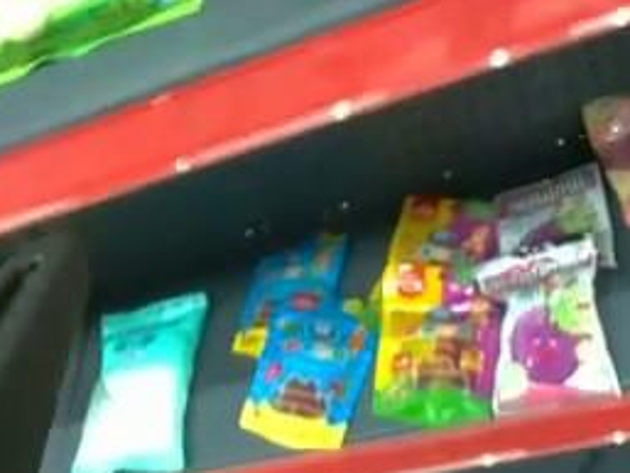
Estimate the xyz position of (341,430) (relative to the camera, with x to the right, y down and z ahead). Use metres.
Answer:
(0.025, 0.177, 0.723)

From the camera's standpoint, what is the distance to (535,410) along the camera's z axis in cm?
66.1

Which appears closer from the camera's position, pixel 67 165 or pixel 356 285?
pixel 67 165

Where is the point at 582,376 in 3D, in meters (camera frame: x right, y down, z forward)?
(0.220, 0.116, 0.651)

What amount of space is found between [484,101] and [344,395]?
31.5cm

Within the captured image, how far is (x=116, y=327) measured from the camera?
918 millimetres

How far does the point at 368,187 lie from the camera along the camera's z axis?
2.866ft

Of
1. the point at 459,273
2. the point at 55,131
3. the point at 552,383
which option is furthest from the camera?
the point at 459,273

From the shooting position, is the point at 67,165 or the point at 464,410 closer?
the point at 67,165

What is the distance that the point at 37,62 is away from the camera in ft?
1.639

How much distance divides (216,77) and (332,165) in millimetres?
444

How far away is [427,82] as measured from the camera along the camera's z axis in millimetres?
388

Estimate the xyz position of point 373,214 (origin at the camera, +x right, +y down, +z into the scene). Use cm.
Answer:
(6.5, -2.2, 88.9)

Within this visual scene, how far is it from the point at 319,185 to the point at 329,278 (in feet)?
0.341

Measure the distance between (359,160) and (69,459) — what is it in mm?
440

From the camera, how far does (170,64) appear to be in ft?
1.429

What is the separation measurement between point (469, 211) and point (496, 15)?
464mm

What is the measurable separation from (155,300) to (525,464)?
518mm

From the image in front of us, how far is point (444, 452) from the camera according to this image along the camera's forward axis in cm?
70.0

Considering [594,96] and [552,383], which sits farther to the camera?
[594,96]

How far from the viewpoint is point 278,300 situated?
2.734 feet

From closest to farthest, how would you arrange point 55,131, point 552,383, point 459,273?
point 55,131
point 552,383
point 459,273

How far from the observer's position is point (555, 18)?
1.196 feet
